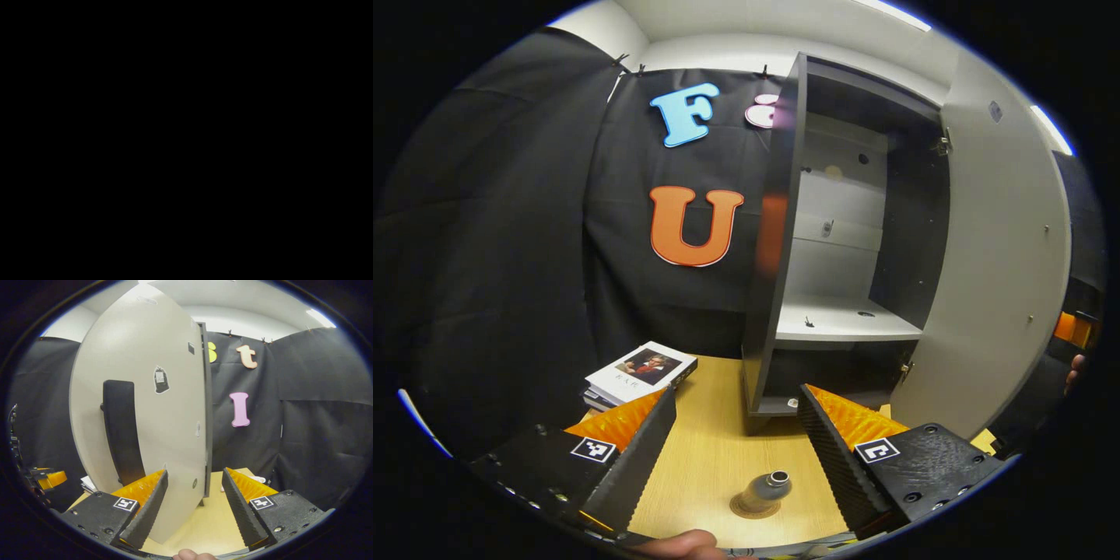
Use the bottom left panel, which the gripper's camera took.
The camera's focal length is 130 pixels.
* **real distance the spot at pixel (268, 394) to the spot at pixel (242, 410):** 26 centimeters
* **the spot at pixel (278, 478) z-depth:** 70 centimeters
* **the spot at pixel (282, 477) depth (from camera):** 66 centimeters
* **depth to the spot at pixel (242, 410):** 72 centimeters
* **line length the spot at pixel (278, 478) to the spot at pixel (225, 459):** 55 centimeters
